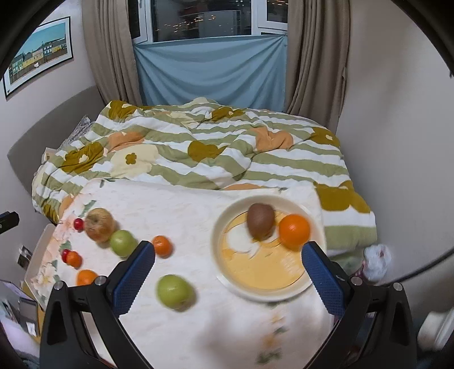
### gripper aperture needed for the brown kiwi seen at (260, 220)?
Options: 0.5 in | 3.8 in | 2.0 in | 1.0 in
2.0 in

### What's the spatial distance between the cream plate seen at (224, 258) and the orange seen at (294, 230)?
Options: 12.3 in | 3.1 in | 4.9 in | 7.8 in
4.9 in

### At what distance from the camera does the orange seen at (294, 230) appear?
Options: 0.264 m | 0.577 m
0.264 m

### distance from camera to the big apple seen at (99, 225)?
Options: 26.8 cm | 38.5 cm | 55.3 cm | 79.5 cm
26.8 cm

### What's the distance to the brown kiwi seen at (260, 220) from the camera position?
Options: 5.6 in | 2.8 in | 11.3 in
11.3 in

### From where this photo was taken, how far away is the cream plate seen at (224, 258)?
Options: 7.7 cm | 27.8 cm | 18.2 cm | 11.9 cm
27.8 cm

